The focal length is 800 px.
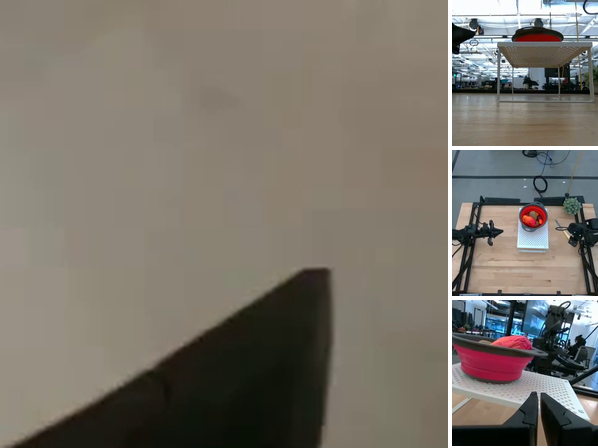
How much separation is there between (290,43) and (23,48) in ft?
0.260

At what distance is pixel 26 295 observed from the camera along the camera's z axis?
0.876 ft

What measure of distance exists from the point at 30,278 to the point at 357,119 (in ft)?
0.367

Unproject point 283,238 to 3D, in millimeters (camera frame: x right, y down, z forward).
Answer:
(18, 4, 237)

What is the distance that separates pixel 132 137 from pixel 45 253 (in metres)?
0.046

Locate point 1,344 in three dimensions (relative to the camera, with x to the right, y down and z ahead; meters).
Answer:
(-0.066, 0.037, 0.273)

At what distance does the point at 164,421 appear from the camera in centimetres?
6.8

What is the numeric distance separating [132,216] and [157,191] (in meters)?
0.011

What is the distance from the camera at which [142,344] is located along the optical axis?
10.17 inches

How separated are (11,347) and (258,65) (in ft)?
0.388

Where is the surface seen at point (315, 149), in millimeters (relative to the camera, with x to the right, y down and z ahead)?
(26, -21, 228)

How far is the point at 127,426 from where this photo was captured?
2.68 inches

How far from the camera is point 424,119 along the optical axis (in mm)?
217

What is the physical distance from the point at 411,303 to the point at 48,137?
0.386 ft

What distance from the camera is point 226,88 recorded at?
0.233m

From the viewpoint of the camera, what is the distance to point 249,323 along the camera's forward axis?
89mm

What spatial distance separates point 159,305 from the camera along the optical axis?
0.833 feet

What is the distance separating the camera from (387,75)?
21.7 centimetres
